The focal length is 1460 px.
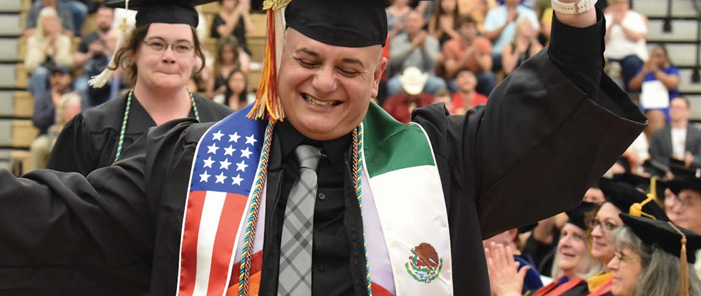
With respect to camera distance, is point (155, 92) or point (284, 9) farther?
point (155, 92)

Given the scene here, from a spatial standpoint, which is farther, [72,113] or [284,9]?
[72,113]

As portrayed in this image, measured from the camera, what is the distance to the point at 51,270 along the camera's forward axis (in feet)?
12.6

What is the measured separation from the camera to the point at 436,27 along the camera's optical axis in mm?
15342

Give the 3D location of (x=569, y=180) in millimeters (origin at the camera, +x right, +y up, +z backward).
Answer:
(556, -82, -3743)

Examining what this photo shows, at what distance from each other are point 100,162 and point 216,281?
2.12 metres

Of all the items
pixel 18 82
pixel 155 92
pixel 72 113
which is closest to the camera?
pixel 155 92

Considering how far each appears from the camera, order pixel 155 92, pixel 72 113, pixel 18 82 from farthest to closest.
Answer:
pixel 18 82, pixel 72 113, pixel 155 92

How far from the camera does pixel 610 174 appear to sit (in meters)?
10.5

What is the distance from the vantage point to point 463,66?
1473 centimetres

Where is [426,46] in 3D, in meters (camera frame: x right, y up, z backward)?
(0.76, 1.02, -14.69)

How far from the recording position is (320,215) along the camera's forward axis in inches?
150

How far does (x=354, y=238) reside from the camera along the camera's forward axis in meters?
3.70

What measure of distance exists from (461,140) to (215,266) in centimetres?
73

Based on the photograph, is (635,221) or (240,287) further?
(635,221)

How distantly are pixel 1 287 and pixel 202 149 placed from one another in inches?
24.8

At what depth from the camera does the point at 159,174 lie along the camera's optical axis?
3.87m

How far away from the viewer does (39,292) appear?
382 centimetres

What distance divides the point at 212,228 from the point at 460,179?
65 centimetres

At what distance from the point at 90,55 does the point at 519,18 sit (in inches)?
179

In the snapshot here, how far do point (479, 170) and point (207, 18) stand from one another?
1262cm

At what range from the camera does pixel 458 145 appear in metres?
3.83

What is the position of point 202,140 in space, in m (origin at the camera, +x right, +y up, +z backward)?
(-0.39, 0.02, -3.86)
